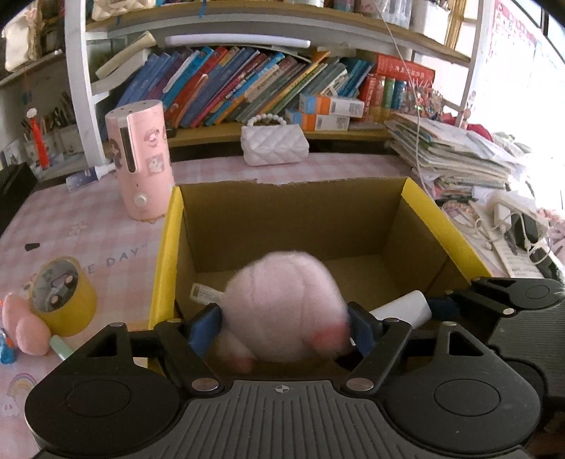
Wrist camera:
From the lens, the spot at pixel 353,295 is about 28.7cm away.
Relative to the camera, the spot at pixel 259,275 sits at a depth of 12.5cm.
The box at pixel 283,219 lies at roughly 25.8cm from the camera.
